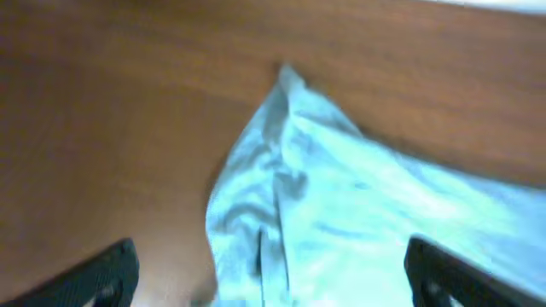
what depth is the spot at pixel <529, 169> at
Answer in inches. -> 10.4
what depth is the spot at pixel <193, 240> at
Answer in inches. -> 12.2
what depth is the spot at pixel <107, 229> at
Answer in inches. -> 12.8
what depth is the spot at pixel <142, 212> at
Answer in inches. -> 12.7
